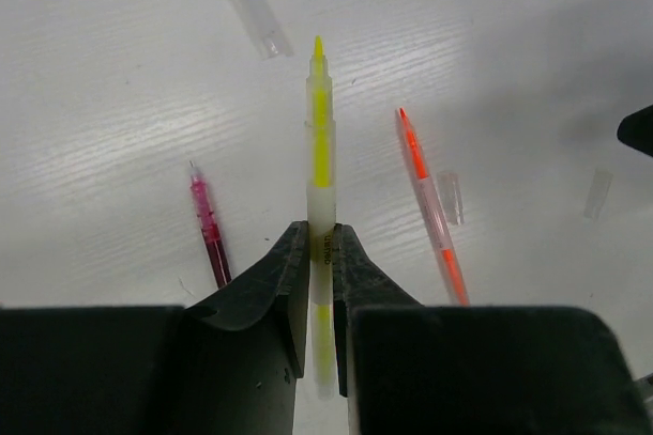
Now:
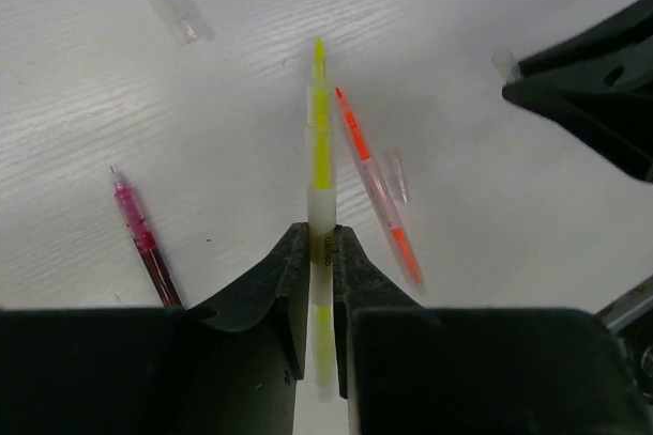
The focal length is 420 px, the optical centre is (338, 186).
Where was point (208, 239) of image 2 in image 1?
[266, 238]
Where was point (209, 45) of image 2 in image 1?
[288, 61]
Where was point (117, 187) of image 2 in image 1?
[193, 180]
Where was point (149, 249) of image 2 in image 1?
[213, 240]
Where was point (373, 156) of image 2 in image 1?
[430, 177]
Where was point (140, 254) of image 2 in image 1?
[205, 244]
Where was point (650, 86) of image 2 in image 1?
moved
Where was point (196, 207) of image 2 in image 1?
[259, 207]
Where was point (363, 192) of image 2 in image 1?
[417, 211]
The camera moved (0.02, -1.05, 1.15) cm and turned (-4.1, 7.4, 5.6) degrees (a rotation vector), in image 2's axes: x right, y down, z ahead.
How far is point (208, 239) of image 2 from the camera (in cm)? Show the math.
In image 1: (266, 238)
Lens distortion: small
With the camera's turn undone = (266, 238) rotated by (4.1, -7.4, -5.6) degrees = (214, 218)
Shift in y = 218 - 239 = -21 px
Pixels from centre = 218 - 186 = 32 px
Depth = (focal length * move down - pixels from centre * move ahead) / shift = (420 * (-1.05) - 32 * 1.15) / (-21) = (-441 - 36.8) / (-21) = -477.8 / (-21) = 22.8 cm
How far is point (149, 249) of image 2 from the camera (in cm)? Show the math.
In image 1: (213, 240)
Lens distortion: small
With the camera's turn undone = (213, 240) rotated by (4.1, -7.4, -5.6) degrees = (157, 227)
Shift in y = 227 - 249 = -22 px
Pixels from centre = 227 - 186 = 41 px
Depth = (focal length * move down - pixels from centre * move ahead) / shift = (420 * (-1.05) - 41 * 1.15) / (-22) = (-441 - 47.15) / (-22) = -488.15 / (-22) = 22.2 cm
